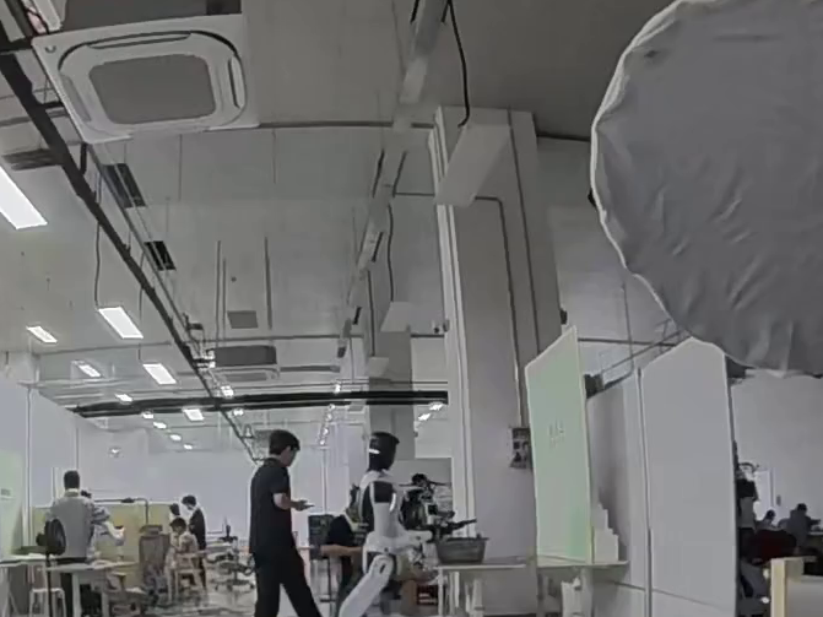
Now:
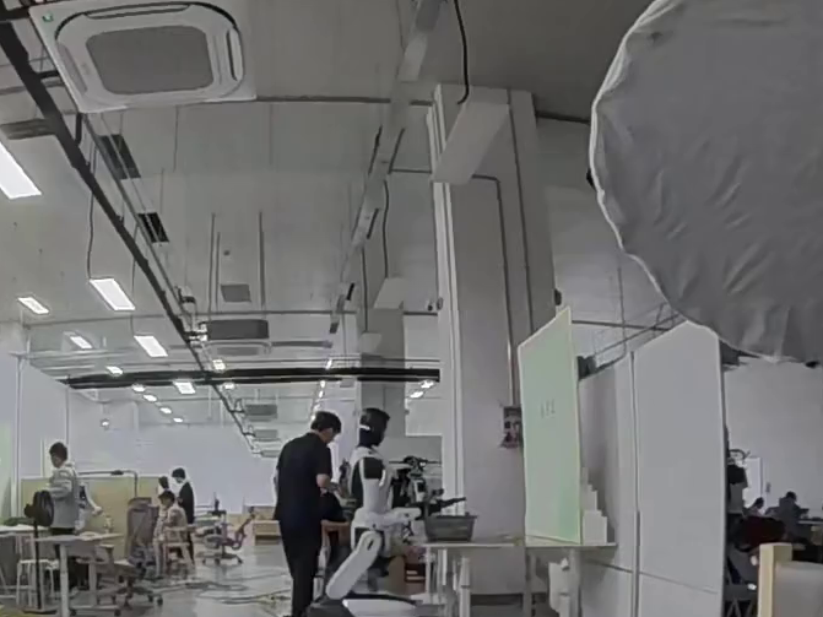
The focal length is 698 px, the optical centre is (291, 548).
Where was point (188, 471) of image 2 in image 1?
[198, 498]
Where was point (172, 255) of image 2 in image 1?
[179, 283]
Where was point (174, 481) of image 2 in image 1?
[185, 508]
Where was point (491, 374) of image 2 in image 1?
[498, 395]
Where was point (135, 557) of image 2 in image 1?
[147, 585]
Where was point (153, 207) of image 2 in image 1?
[159, 236]
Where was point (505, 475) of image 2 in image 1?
[516, 495]
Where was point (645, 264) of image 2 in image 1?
[649, 282]
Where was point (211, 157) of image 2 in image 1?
[216, 185]
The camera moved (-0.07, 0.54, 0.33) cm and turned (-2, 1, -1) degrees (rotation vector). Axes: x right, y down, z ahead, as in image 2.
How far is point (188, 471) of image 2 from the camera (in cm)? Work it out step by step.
Match in image 1: (198, 498)
Lens distortion: small
Corrected for the turn = (198, 498) rotated by (2, -1, 1) degrees = (186, 472)
Parallax in x = 186 - 188 = -2 px, too small to triangulate
Depth ≈ 745.3 cm
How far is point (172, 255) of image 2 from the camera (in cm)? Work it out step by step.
Match in image 1: (179, 283)
Lens distortion: too large to triangulate
Depth ≈ 822.8 cm
